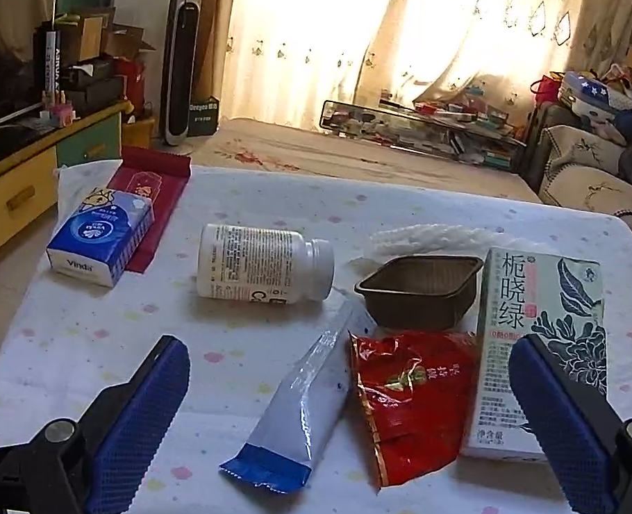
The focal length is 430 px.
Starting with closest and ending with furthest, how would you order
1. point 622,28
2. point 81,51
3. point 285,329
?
point 285,329, point 81,51, point 622,28

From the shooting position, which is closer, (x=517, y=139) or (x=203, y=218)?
(x=203, y=218)

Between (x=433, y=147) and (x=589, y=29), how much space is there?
1.47 metres

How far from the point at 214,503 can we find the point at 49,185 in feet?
5.48

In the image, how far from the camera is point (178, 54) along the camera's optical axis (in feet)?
6.72

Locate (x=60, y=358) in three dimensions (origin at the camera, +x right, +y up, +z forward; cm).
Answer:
(-14.4, -5.8, 20.5)

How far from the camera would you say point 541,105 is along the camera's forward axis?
2.25 metres

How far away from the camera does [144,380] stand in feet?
0.30

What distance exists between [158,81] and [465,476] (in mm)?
2444

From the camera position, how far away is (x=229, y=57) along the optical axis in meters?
2.58

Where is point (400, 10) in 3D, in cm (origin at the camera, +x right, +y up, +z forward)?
(52.0, 156.6, 235.7)

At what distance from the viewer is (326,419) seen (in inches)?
7.59

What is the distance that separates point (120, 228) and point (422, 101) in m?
2.69

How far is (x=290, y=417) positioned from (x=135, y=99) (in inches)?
89.43

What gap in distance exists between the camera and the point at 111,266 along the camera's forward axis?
25.6cm

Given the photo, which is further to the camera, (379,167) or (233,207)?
(379,167)

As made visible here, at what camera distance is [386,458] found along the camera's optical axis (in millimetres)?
184

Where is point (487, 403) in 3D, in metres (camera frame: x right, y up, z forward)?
(0.080, -0.071, 0.184)

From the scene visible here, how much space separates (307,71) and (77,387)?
8.962ft

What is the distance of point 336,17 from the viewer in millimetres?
2417

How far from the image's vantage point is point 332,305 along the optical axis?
28.7 centimetres

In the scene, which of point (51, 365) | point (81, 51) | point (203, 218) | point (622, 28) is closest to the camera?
point (51, 365)

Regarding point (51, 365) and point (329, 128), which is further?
point (329, 128)
